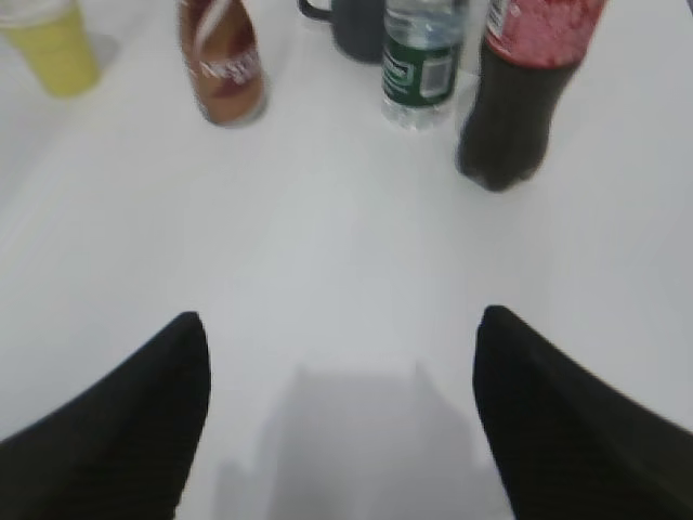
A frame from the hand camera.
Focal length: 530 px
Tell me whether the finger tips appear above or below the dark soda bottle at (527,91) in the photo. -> Below
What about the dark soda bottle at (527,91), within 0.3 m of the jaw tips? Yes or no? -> Yes
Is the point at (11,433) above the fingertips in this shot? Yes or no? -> No
